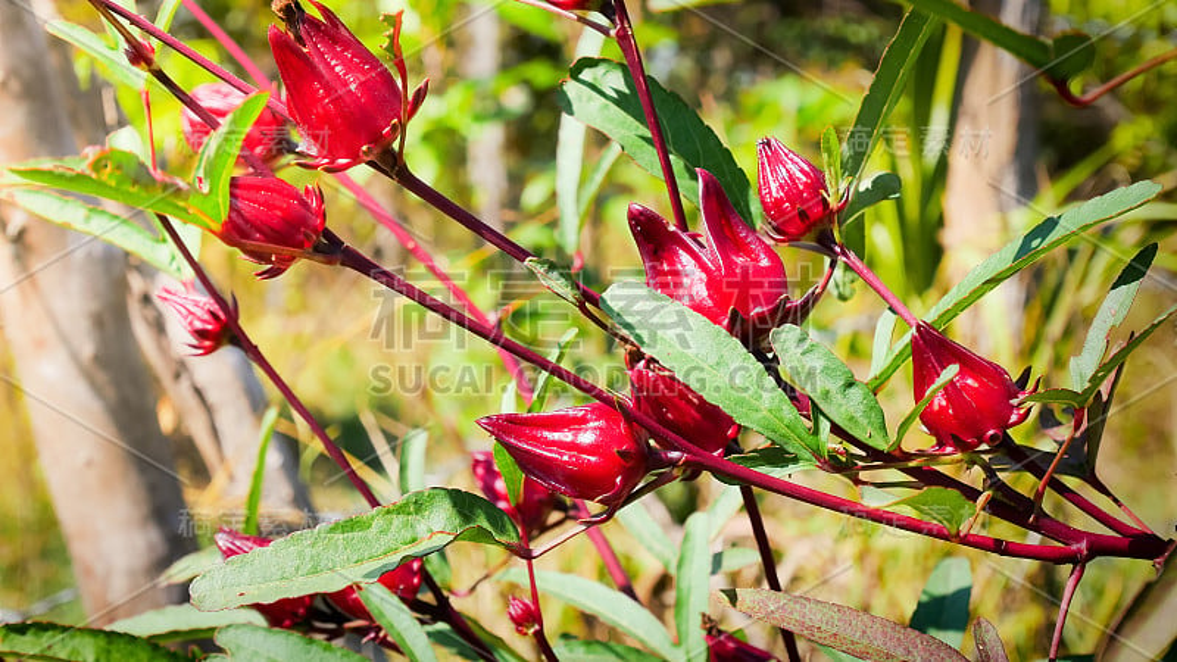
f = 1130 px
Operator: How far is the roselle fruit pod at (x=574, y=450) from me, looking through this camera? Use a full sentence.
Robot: The range from the camera to the roselle fruit pod at (x=574, y=450) is 29.1 centimetres.
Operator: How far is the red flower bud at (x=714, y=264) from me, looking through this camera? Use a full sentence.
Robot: The range from the camera to the red flower bud at (x=714, y=264) is 31.1 centimetres.
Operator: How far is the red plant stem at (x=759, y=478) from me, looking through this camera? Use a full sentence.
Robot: The range from the camera to the red plant stem at (x=759, y=478) is 28.3 centimetres.
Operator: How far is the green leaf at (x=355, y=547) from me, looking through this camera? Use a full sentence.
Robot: The range from the camera to the green leaf at (x=355, y=547) is 28.2 centimetres.
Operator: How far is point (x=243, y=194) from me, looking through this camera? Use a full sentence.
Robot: The range from the camera to point (x=243, y=194) is 30.3 centimetres.
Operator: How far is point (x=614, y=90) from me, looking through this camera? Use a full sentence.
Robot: The range from the camera to point (x=614, y=90) is 37.4 centimetres.
